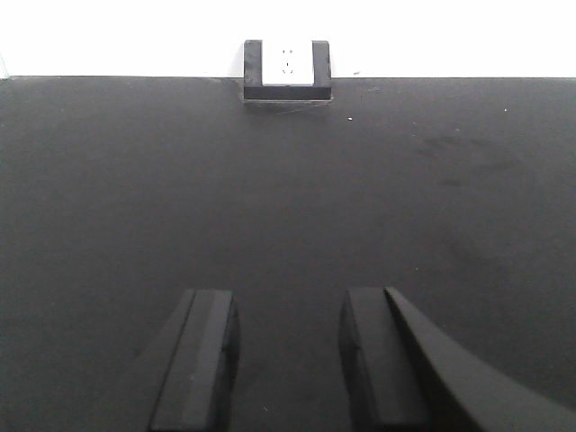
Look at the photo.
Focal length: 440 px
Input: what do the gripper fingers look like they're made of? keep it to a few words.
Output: dark plastic or rubber
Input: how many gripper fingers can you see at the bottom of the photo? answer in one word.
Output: two
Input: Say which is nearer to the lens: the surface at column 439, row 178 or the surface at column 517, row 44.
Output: The surface at column 439, row 178.
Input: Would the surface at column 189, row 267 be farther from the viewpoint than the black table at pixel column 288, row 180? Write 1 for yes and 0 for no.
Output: 0
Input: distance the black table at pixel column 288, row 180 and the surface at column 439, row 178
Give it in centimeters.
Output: 19.4 centimeters.
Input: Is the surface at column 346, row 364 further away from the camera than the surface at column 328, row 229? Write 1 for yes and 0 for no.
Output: 0
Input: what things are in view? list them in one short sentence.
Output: there's a dark flat surface, two dark gripper fingers, and a white piece with small holes in a black holder against a white background.
